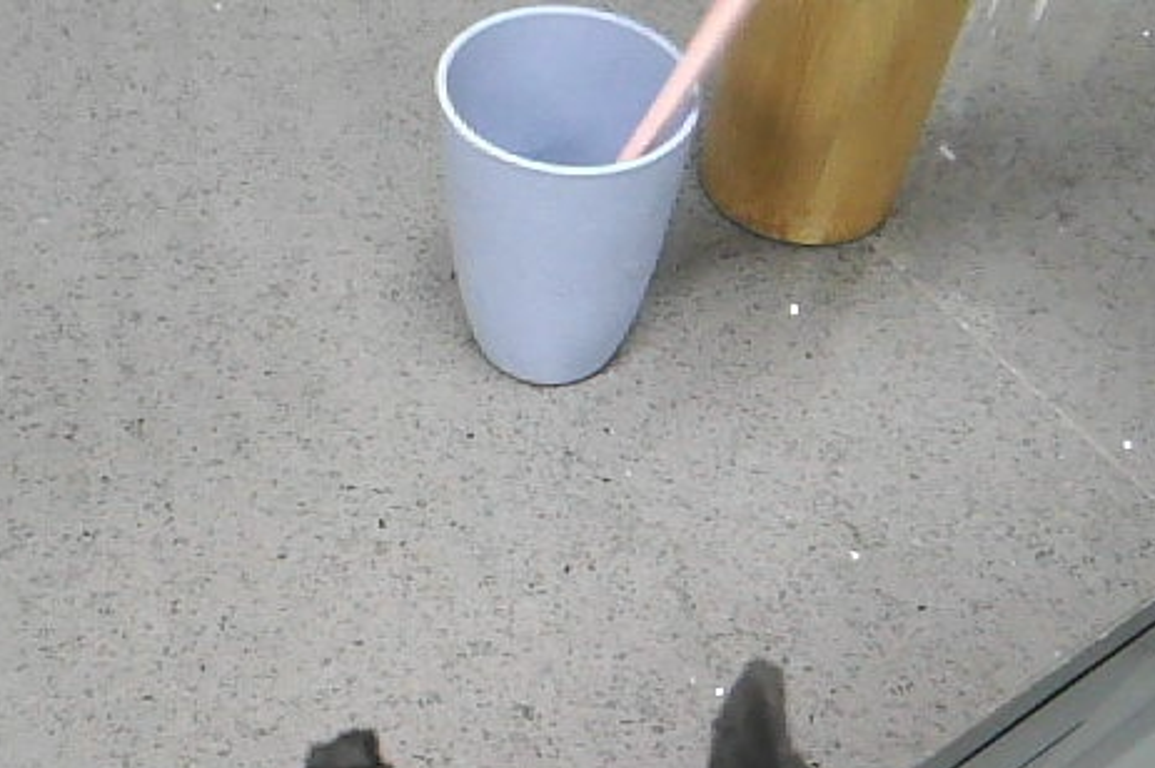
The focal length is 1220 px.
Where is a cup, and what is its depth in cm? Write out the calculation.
Position in the image: (545, 88)
Opposite edges: (446, 203), (680, 183)
Span in pixels = sqrt((680 - 446)^2 + (203 - 183)^2) = 235 px
Real span: about 7.1 cm
Distance = focal length * real span / span in pixels = 1220 * 7.1 / 235 = 36.9 cm
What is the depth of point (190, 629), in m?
0.371
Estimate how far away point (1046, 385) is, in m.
0.456
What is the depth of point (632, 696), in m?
0.370
